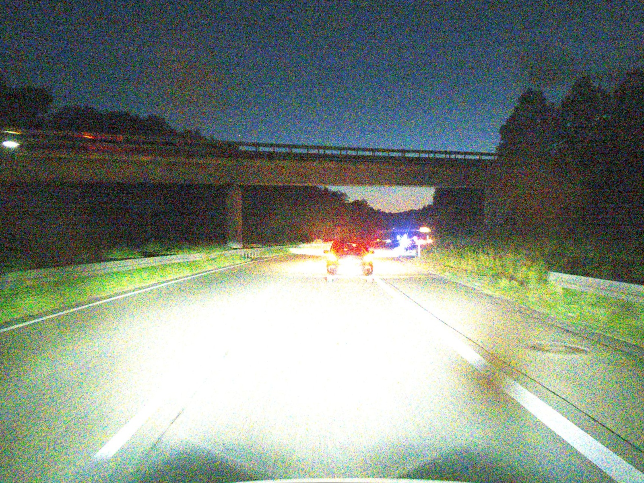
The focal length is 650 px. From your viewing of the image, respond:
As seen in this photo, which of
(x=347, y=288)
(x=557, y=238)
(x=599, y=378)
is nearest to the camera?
(x=599, y=378)

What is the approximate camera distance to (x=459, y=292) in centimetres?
1911

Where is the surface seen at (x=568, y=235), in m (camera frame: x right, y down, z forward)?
(11.47, -0.28, 30.17)

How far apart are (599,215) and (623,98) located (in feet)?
160

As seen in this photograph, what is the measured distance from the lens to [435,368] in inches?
307

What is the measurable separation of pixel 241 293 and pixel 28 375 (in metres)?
10.7

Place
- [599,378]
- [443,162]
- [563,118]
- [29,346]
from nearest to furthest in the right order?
[599,378], [29,346], [443,162], [563,118]

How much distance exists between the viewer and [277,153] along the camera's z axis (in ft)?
150

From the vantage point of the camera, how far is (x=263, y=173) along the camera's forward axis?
149 feet

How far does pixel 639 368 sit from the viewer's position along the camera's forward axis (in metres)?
7.93

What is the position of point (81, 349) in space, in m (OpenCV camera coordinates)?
(-3.21, 1.38, 8.70)

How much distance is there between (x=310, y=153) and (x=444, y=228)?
22088 millimetres

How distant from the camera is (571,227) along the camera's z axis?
27.1 m

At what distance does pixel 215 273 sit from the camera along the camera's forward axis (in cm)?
2694

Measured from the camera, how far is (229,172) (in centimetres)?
4419

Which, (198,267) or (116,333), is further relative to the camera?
(198,267)

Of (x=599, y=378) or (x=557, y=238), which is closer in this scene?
(x=599, y=378)

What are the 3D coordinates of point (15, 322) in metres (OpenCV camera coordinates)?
(-5.32, 1.34, 11.31)

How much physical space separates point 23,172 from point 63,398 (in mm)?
33956

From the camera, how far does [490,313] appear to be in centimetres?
1368

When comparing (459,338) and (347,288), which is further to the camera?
(347,288)

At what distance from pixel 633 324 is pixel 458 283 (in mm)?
12185

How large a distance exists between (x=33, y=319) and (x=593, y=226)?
2472cm
